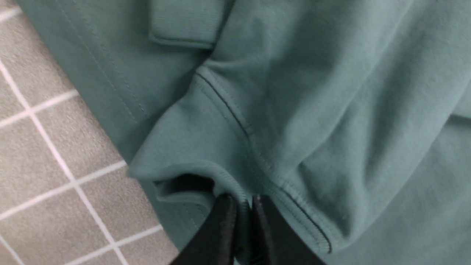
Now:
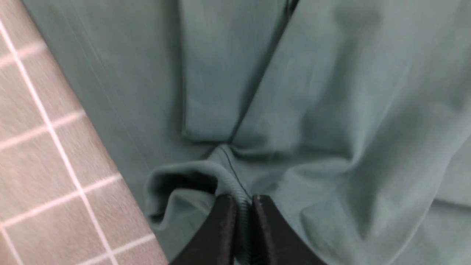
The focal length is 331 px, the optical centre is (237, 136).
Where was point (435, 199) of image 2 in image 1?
[451, 116]
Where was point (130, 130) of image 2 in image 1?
[84, 33]
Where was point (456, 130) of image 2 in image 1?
out of view
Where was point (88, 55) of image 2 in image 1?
out of view
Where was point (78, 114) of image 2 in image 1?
[15, 12]
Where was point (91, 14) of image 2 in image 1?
out of view
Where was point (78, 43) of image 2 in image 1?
out of view
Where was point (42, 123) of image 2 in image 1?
out of view
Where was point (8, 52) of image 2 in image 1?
out of view
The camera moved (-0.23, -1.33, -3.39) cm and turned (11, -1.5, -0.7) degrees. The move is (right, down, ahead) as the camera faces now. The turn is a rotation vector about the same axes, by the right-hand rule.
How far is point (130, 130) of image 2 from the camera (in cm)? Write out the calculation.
In image 1: (84, 33)
Lens distortion: small
Without the rotation = (84, 33) rotated by (-11, 1.5, 0.7) degrees = (101, 99)
Disparity in y = 99 − 130 = -31 px
Pixels from centre = 99 − 136 = -37 px
Depth = (focal length × move down − pixels from centre × move ahead) ÷ disparity = (331 × (-1.33) − (-37) × (-3.39)) ÷ (-31) = (-440.23 − 125.43) ÷ (-31) = -565.66 ÷ (-31) = 18.2 cm
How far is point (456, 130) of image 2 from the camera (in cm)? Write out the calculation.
In image 1: out of view, so can't triangulate
Depth by eye ≈ 19.9 cm
